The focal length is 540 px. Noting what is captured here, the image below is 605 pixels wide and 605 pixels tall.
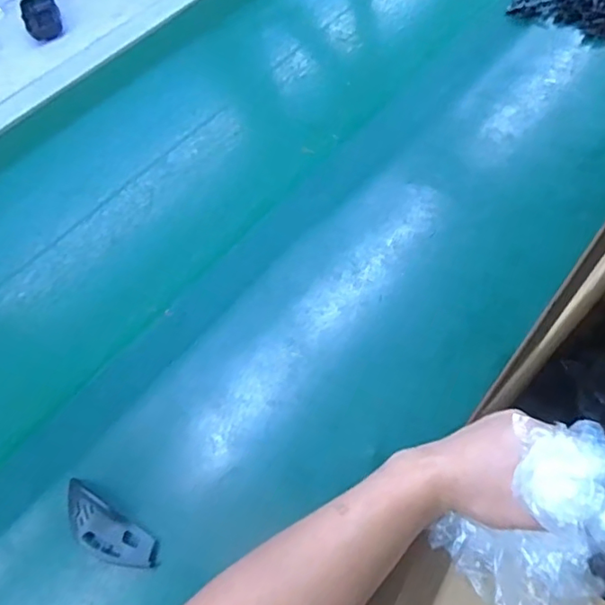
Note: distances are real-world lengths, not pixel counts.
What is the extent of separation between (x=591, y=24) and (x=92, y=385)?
75.5 cm

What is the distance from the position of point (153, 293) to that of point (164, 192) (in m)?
0.129

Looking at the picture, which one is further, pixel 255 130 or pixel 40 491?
pixel 255 130

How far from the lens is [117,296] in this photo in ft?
1.933

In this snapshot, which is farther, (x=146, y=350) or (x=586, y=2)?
(x=586, y=2)

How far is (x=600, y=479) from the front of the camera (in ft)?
1.228

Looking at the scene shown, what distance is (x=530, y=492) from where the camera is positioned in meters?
0.381

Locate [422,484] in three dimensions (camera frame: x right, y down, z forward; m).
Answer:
(0.091, 0.135, 0.410)

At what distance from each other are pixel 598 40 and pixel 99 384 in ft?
2.426

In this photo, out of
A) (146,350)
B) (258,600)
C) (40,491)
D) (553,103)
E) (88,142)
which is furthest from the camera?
(88,142)

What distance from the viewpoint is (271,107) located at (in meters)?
0.673

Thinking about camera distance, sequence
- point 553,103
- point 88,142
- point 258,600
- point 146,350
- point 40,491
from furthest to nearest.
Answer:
point 88,142
point 553,103
point 146,350
point 40,491
point 258,600

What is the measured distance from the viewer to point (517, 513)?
395mm

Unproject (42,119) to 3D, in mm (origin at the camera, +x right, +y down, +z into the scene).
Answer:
(-359, -257, 753)

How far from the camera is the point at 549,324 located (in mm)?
525

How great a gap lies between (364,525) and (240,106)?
0.514 meters

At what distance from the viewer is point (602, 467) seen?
0.372 metres

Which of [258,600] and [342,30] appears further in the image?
[342,30]

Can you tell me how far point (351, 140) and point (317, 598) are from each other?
1.564ft

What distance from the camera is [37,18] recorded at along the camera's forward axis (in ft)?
2.763

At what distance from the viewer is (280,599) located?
387 mm

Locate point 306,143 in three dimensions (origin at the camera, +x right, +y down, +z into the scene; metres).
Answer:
(0.006, -0.195, 0.639)

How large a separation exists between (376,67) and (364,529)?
1.881 feet
